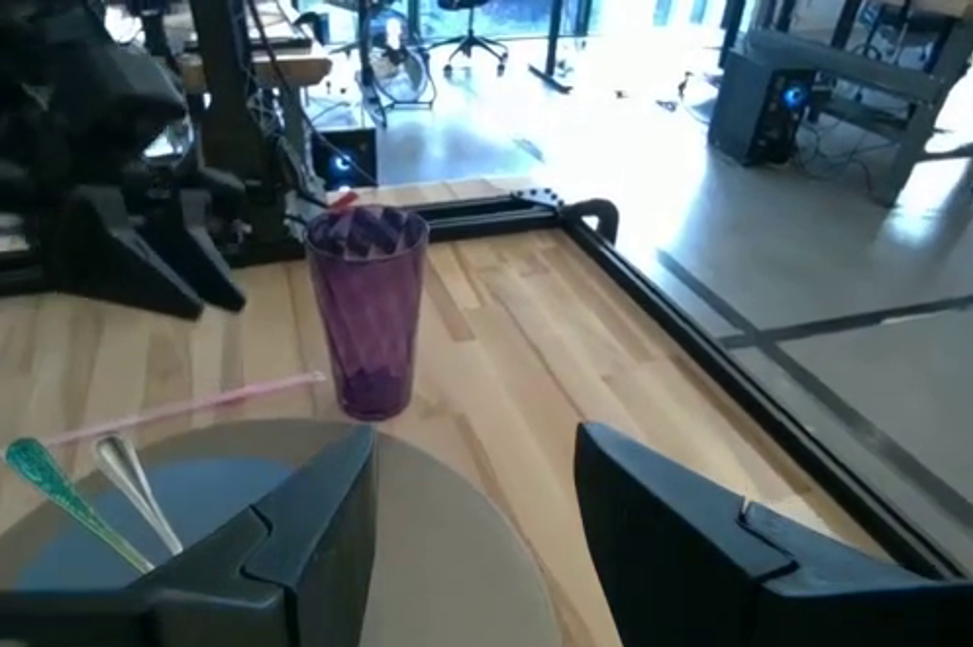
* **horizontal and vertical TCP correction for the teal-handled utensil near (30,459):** left 23.6 cm, then down 13.0 cm
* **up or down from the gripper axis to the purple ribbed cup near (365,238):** down
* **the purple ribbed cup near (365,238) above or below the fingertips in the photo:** above
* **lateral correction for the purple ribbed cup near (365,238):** left
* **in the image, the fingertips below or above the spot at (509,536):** above
